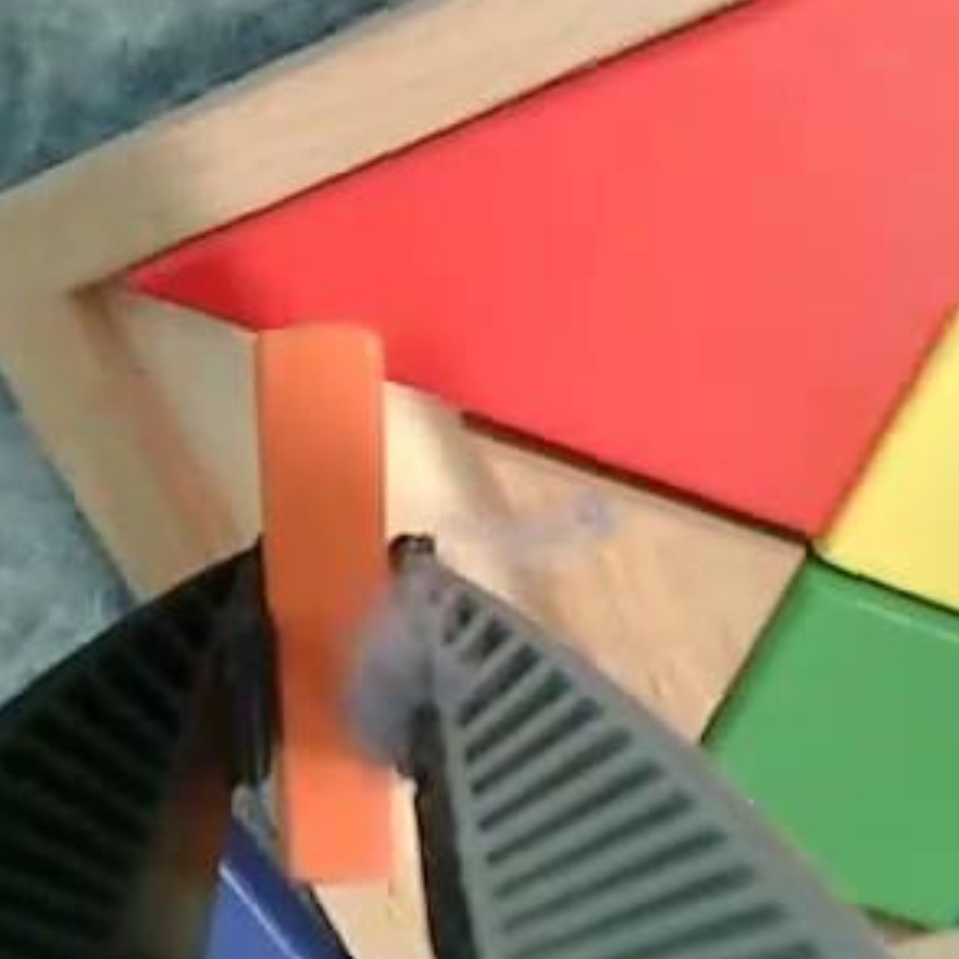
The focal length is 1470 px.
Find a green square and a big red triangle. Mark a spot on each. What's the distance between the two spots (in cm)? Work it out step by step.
Green square: at (892, 725), depth ~ 14.5 cm
Big red triangle: at (686, 265), depth ~ 12.7 cm
Gap across the image ~ 5.0 cm
Depth gap = 14.5 - 12.7 = 1.8 cm
Distance = sqrt(gap across the image**2 + depth gap**2) = sqrt(5.0**2 + 1.8**2) = 5.3 cm
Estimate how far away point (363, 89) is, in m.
0.124
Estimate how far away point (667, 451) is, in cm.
13.4
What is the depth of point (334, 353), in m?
0.115
